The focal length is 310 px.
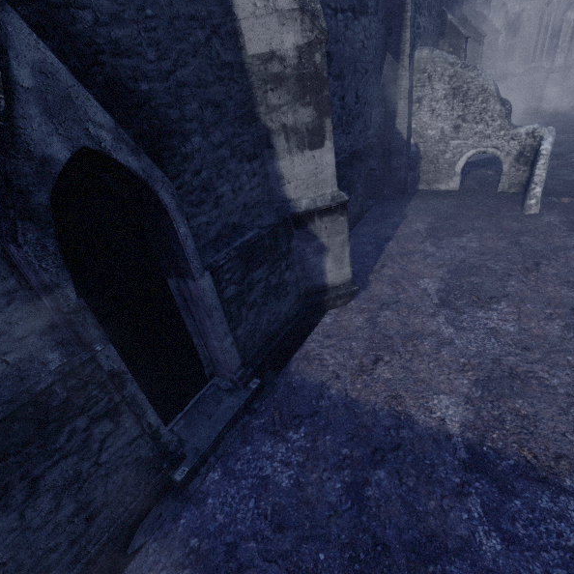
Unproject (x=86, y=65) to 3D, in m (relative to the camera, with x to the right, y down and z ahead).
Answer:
(-1.94, -2.15, 2.97)

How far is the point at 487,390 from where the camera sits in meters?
4.68

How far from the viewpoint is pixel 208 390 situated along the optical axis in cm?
536

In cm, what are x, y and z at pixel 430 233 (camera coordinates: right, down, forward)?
(426, -160, 926)

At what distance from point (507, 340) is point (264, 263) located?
4.43 m

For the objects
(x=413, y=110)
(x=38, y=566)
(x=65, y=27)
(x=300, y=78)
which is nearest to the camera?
(x=65, y=27)

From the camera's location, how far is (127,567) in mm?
3574

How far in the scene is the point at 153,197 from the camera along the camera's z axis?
3660mm

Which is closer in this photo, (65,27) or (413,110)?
(65,27)

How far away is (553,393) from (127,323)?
19.8ft

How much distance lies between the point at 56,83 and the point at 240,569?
16.8ft

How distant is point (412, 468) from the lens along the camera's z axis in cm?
397

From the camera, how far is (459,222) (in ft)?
31.2

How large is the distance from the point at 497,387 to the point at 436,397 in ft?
3.01

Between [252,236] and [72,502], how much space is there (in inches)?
159

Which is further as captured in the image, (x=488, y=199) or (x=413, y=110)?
(x=413, y=110)

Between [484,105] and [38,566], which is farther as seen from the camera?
[484,105]

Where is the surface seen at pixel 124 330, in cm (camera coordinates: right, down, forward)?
(-214, 56, 404)

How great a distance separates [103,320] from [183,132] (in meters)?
2.57

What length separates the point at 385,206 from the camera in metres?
11.7

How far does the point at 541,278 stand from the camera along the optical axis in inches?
261

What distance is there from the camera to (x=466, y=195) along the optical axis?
36.7 feet

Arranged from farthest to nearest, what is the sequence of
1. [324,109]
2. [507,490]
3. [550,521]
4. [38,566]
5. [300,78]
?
[324,109], [300,78], [507,490], [550,521], [38,566]
